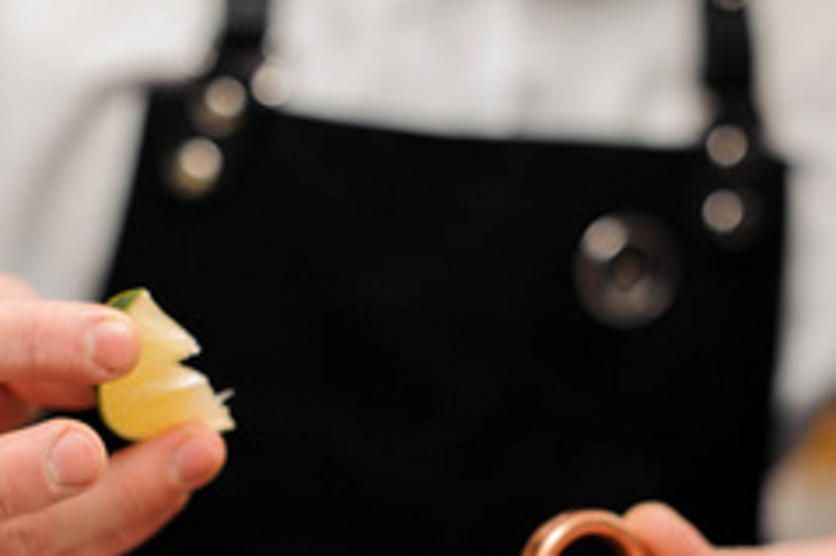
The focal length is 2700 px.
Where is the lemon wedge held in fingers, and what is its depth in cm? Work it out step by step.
Location: (159, 379)
Edges: (134, 288), (169, 428)
Apparent size = sqrt((169 - 134)^2 + (428 - 288)^2) = 144 px
Actual size: about 3.9 cm
Distance from the camera = focal length * actual size / apparent size = 2700 * 3.9 / 144 = 73.1 cm
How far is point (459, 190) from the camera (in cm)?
104.5
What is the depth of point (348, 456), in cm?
103.5
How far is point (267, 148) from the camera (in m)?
1.042
